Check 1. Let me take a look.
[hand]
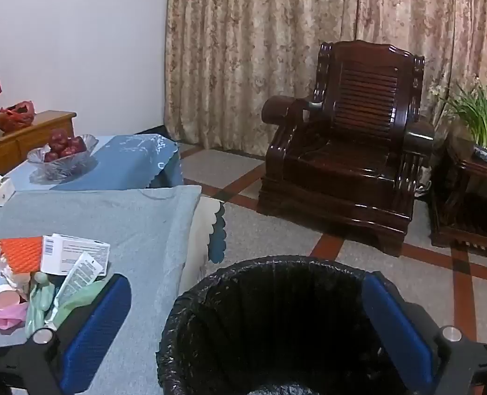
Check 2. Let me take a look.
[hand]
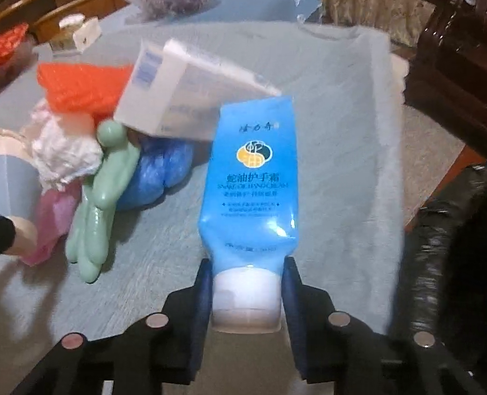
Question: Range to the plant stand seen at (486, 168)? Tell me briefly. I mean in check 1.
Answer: Close to 40.0 inches.

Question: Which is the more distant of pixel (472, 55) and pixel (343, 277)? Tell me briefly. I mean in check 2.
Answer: Pixel (472, 55).

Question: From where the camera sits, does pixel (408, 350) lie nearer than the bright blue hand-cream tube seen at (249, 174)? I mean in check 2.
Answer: Yes.

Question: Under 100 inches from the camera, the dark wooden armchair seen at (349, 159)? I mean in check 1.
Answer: Yes.

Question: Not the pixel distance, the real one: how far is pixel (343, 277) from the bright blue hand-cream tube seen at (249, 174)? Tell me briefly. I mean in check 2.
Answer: Somewhere around 3.3 inches.

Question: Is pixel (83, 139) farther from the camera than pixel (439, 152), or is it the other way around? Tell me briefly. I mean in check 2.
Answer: Looks like pixel (439, 152).

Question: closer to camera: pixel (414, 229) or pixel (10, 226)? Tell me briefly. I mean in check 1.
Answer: pixel (10, 226)

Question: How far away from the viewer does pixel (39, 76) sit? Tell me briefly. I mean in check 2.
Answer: Depth: 5.7 inches.

